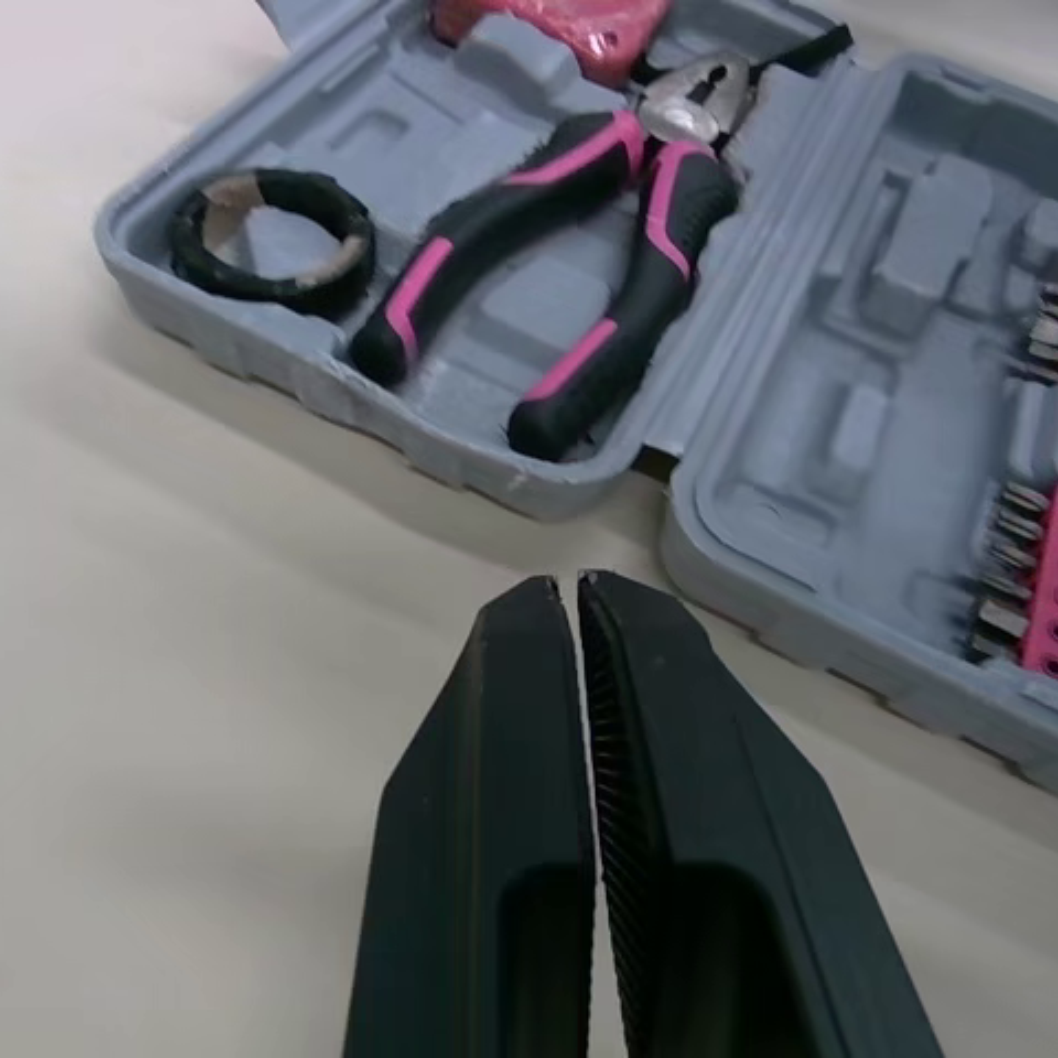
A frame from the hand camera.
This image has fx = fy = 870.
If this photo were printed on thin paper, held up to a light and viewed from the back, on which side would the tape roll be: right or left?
right
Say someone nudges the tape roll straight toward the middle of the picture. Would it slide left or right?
right
